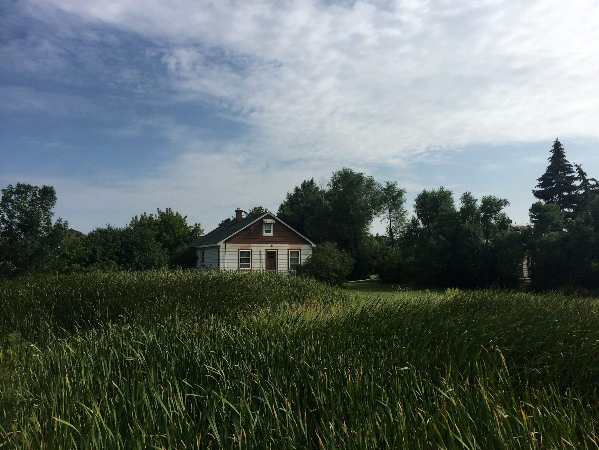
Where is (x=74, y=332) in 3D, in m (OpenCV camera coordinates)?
(-4.45, 2.13, 8.38)

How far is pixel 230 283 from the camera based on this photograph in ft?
41.2

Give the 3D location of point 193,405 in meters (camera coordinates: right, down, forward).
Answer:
(-0.96, 1.62, 3.80)

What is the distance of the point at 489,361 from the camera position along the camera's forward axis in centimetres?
477

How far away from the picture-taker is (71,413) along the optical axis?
3.41 meters

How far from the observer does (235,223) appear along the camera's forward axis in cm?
3634

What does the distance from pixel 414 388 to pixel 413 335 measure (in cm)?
183

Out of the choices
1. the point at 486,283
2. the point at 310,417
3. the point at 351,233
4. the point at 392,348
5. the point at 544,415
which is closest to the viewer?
the point at 544,415

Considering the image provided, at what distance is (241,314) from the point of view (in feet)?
25.5

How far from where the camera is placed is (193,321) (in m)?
7.47

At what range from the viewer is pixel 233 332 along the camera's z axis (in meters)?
5.41

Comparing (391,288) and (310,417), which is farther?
(391,288)

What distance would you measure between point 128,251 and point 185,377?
2210 cm

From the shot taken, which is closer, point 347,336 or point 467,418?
point 467,418

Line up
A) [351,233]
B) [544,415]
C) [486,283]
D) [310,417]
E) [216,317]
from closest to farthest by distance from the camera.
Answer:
1. [544,415]
2. [310,417]
3. [216,317]
4. [486,283]
5. [351,233]

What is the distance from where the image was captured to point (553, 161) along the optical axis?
41.6 m

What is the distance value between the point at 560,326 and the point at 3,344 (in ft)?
30.2

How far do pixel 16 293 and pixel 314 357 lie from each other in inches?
366

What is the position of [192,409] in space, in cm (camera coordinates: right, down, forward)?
(-89, 154, 354)

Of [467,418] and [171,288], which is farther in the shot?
[171,288]

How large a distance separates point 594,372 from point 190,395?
4341 mm

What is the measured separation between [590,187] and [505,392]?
42.6m

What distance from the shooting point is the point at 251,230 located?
108ft
